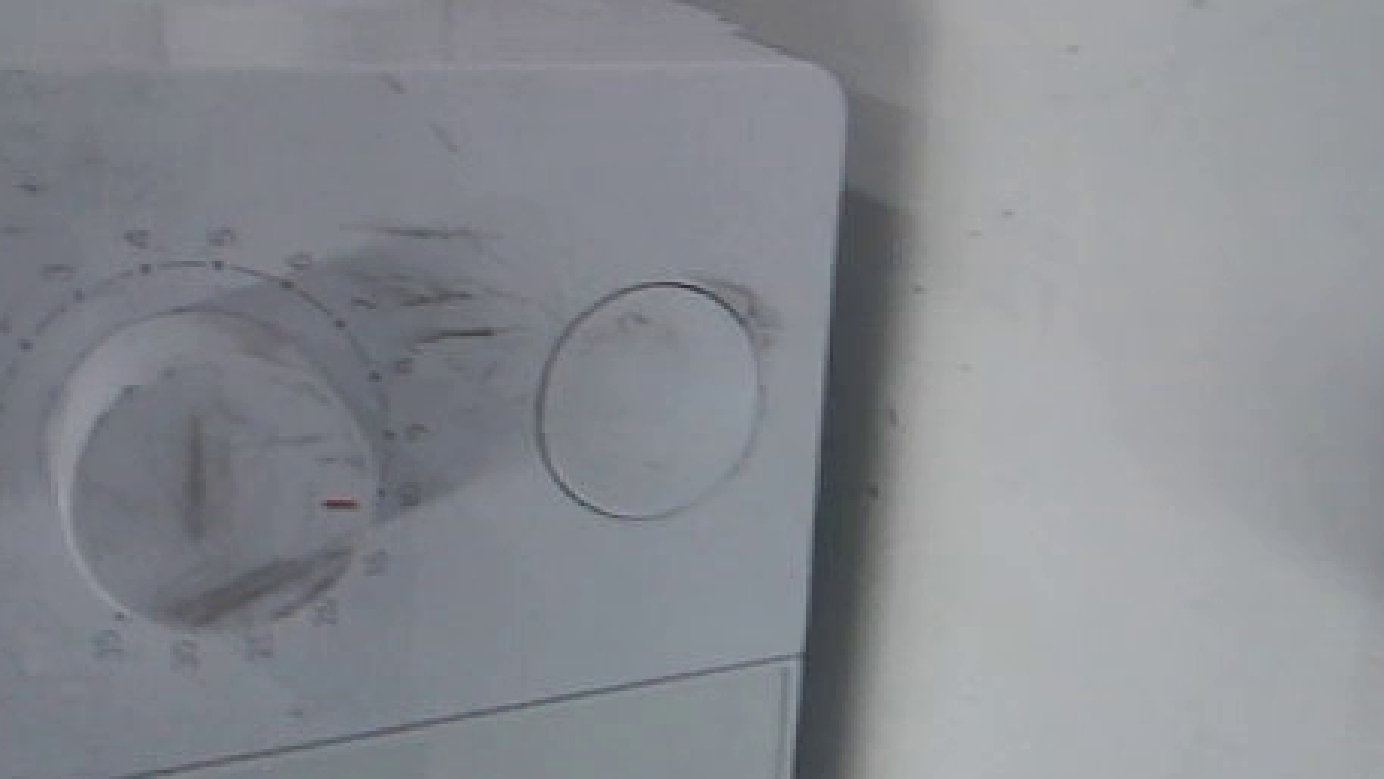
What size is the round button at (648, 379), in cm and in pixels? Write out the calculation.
True size ≈ 3.5 cm
Edges: (648, 283), (648, 519)
Apparent size = 519 - 283 = 236 px
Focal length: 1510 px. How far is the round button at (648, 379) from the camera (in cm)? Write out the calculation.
Depth = focal length * true size / apparent size = 1510 * 3.5 / 236 = 22.4 cm
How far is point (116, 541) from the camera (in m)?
0.176
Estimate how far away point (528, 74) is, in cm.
19.1
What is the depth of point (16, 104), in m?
0.169
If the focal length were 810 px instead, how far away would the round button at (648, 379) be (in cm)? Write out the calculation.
Depth = focal length * true size / apparent size = 810 * 3.5 / 236 = 12.0 cm
